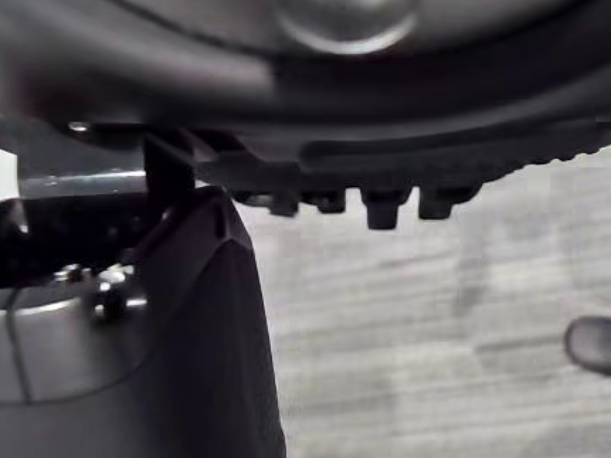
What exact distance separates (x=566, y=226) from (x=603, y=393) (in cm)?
21.2

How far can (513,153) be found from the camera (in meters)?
0.07

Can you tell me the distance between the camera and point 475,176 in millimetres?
79

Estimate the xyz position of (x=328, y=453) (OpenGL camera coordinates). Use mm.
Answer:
(32, -317, -597)

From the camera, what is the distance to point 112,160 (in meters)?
0.06

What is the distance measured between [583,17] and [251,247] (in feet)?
0.21

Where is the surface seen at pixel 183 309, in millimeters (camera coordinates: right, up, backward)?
(-18, -12, -62)

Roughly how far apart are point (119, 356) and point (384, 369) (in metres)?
0.59

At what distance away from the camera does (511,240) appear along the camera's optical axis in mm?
580

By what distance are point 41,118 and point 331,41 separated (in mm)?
42

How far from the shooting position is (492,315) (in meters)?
0.57

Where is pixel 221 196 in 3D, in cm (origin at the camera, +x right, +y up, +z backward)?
(-1.5, 0.6, -7.6)

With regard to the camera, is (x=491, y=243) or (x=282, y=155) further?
(x=491, y=243)

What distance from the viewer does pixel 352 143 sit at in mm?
64

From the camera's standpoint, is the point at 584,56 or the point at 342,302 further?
the point at 342,302

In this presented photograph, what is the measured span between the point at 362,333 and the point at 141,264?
23.12 inches

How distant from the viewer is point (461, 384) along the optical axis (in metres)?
0.56

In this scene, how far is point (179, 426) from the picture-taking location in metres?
0.06

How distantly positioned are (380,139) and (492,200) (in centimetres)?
59.0

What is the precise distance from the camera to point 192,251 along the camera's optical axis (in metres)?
0.07

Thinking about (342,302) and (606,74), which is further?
(342,302)
